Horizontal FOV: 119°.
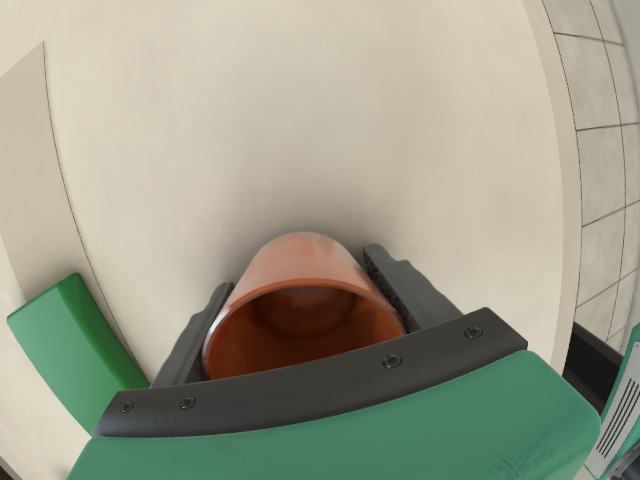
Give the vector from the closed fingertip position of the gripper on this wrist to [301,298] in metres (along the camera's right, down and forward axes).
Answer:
(0.000, 0.009, -0.003)

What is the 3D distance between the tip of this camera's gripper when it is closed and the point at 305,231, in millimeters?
30

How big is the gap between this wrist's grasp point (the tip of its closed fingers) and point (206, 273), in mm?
61

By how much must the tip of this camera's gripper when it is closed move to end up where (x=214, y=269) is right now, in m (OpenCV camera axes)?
(-0.055, -0.007, 0.002)

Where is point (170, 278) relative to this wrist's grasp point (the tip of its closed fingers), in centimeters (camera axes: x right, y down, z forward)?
(-8.7, 0.0, 0.1)

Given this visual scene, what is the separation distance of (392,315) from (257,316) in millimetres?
104

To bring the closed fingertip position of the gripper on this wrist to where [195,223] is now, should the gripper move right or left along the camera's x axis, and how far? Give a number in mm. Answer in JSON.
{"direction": "left", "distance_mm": 65}

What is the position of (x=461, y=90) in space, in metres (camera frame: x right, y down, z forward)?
(0.091, -0.096, 0.168)

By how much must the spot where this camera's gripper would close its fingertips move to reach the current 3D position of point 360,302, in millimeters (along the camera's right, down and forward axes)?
(35, 11, -7)

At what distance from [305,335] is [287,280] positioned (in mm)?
104

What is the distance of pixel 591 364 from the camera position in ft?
1.575

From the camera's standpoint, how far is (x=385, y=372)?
0.202 ft

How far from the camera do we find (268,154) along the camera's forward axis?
0.171 m

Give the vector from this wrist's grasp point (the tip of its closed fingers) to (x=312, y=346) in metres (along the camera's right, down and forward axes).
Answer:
(0.006, 0.039, -0.003)

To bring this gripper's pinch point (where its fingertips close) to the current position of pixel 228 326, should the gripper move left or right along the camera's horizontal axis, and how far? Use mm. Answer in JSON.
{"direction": "left", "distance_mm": 30}

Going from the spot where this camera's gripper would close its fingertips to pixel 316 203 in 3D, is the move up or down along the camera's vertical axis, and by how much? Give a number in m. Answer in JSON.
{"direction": "up", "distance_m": 0.047}

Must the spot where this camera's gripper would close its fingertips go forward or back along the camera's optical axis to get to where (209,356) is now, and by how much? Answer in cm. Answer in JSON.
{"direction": "back", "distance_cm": 8.2}

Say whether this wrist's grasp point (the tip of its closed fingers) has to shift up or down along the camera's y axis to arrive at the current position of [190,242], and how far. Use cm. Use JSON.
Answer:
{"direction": "up", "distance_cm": 2.4}

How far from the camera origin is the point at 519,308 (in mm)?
214

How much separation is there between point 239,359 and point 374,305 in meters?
0.071
